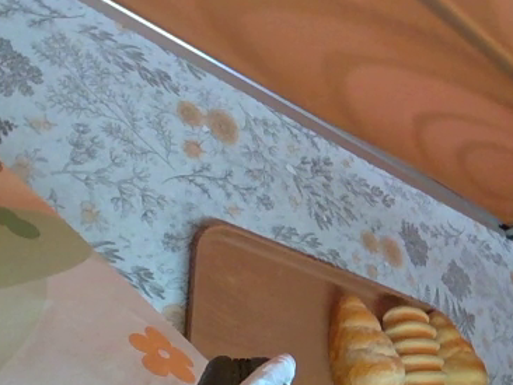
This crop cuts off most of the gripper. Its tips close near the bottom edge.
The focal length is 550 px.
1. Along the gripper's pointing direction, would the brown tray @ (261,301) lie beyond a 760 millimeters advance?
no
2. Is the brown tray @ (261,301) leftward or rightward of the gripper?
right
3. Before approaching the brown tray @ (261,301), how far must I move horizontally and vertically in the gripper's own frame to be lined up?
right: 23 millimeters; down: 223 millimeters
